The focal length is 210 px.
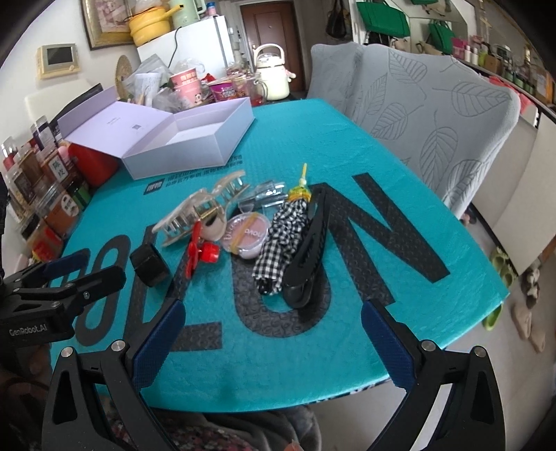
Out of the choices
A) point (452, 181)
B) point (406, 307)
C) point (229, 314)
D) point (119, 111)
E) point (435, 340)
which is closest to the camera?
point (435, 340)

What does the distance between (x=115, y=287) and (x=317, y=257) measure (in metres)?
0.16

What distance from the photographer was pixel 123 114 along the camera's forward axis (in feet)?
1.27

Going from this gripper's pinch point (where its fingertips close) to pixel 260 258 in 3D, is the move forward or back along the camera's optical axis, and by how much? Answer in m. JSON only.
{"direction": "forward", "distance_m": 0.046}

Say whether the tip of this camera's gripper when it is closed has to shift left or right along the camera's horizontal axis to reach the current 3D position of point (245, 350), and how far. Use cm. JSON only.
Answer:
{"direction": "left", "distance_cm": 2.2}

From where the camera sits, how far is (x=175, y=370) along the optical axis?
137 mm

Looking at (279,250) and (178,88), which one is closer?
(279,250)

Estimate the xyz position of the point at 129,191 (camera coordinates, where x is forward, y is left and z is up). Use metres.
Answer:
(0.341, 0.278, 0.087)

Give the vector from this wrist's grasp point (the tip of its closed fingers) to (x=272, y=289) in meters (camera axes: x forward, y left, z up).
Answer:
(0.041, 0.001, -0.006)

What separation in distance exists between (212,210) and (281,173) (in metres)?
0.12

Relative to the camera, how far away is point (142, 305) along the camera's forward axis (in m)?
0.18

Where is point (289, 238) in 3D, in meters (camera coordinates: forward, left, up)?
(0.186, -0.014, -0.002)

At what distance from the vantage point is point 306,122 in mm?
389

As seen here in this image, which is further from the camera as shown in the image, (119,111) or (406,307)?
(119,111)

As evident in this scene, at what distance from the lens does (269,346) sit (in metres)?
0.14

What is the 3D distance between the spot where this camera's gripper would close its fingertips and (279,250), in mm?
54

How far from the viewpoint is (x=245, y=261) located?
0.20 metres

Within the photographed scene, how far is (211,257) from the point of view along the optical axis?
0.637 feet

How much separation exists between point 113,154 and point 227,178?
31.0 cm

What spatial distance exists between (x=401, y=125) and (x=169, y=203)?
0.49 meters

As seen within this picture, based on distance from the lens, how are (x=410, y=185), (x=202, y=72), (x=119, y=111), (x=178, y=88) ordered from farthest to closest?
(x=202, y=72) > (x=178, y=88) > (x=119, y=111) > (x=410, y=185)

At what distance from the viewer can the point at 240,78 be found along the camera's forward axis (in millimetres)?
478

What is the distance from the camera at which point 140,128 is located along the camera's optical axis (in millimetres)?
386

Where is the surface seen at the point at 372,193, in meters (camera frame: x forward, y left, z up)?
(0.231, -0.117, 0.051)

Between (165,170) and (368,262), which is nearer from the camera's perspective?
(368,262)

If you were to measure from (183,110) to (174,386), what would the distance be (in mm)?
678

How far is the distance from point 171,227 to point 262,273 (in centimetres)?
12.1
